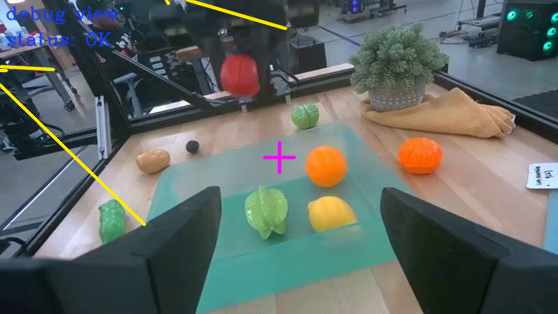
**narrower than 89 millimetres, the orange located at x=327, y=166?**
Yes

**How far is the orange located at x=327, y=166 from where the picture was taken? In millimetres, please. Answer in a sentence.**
In camera coordinates, the orange located at x=327, y=166 has a depth of 355 millimetres.

